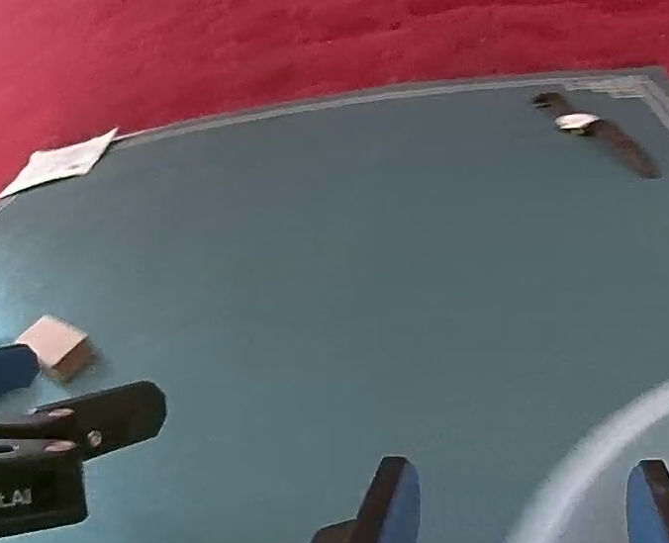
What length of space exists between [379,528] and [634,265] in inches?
9.62

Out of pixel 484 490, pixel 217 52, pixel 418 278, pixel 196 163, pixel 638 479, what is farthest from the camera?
pixel 217 52

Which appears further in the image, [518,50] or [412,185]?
[518,50]

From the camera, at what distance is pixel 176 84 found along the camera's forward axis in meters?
0.704

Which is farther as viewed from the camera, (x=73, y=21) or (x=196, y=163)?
(x=73, y=21)

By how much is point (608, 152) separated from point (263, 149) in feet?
0.982

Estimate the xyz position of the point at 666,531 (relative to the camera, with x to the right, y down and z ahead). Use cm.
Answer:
(5.0, 4.1, 7.9)

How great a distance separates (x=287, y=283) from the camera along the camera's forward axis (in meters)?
0.347

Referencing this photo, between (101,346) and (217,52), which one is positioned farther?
(217,52)

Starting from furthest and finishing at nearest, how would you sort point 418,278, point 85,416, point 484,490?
point 418,278, point 484,490, point 85,416

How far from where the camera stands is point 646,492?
0.298 ft

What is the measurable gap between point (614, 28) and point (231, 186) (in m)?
0.420

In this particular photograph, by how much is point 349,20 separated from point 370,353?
18.40 inches

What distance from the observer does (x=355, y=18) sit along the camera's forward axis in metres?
0.626

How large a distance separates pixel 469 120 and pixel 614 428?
1.279 ft

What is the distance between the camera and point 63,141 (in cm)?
77.7

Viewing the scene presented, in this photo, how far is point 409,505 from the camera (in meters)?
0.111

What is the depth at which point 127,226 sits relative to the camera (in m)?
0.480

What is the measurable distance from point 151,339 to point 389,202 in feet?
0.580

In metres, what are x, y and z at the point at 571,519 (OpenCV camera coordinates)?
(0.061, 0.067, 0.146)

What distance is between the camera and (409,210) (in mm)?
389

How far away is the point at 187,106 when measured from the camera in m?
0.714

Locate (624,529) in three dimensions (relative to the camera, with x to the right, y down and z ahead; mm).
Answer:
(82, 77, 154)
